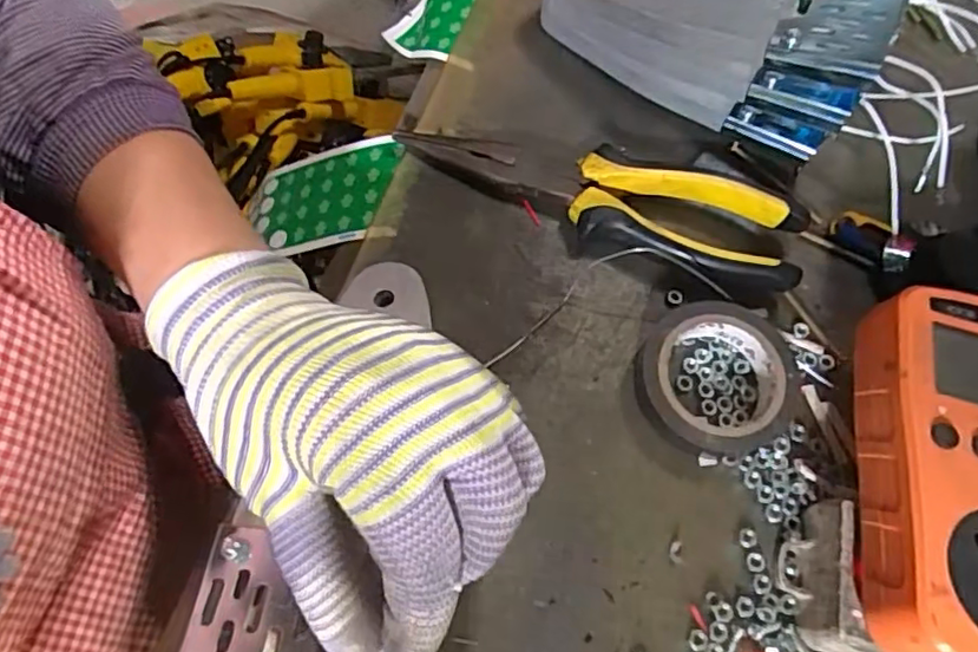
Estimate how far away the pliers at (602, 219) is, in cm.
32.0
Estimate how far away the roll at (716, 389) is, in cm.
28.7
